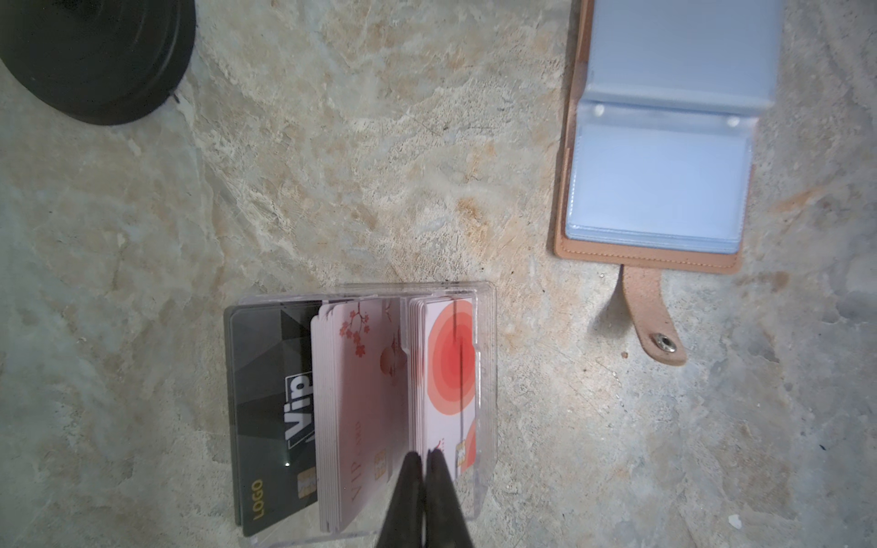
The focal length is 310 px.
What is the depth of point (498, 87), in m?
0.177
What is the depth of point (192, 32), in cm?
18.0
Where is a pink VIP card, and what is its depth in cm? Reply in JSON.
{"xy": [363, 322], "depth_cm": 12.3}
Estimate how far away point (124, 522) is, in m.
0.196
